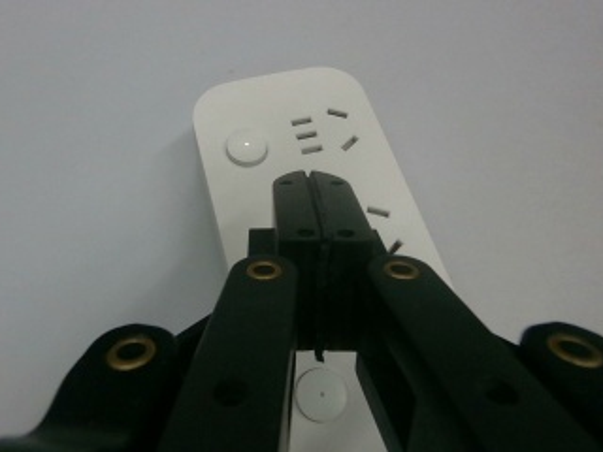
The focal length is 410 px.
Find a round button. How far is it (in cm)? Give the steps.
Location: (247, 145)
Endpoints: (227, 148), (266, 148)
Apparent span = 266 - 227 = 39 px
Actual span: about 1.4 cm
Depth = focal length * actual span / apparent span = 410 * 1.4 / 39 = 14.7 cm
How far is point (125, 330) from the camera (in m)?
0.066
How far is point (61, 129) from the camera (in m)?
0.184
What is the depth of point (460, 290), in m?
0.162
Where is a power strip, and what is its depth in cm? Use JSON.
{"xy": [283, 123], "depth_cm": 15.4}
